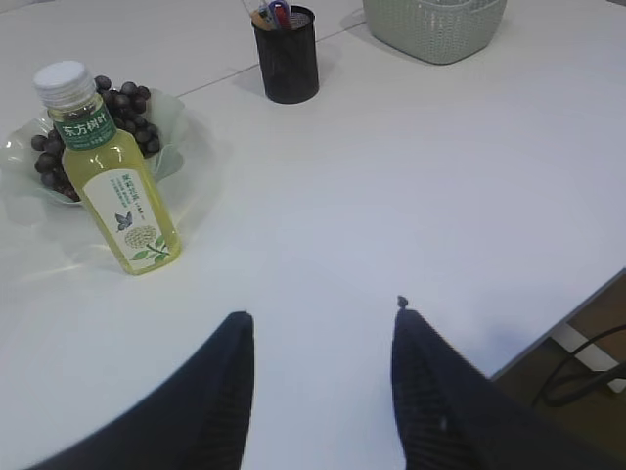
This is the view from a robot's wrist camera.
Operator: Estimate depth: the spot at pixel (78, 396).
Robot: 398 mm from the camera.
Operator: I want to know how far the spot at pixel (246, 145) is from the camera.
Robot: The depth is 620 mm.
Operator: What is the distance between the camera and the spot at pixel (448, 413)?
Robot: I'd estimate 76 mm.
Operator: Estimate how far the spot at pixel (246, 145) lies from the spot at pixel (459, 370) in the physical scene.
Robot: Best guess: 557 mm.
Operator: How far away does the spot at pixel (459, 370) sit from the point where this was shot?
Robot: Maybe 88 mm.
Operator: What depth does the camera see the spot at pixel (374, 449) at?
Robot: About 346 mm from the camera.
Operator: Camera-to-spot at pixel (430, 268) range?
Robot: Close to 454 mm.
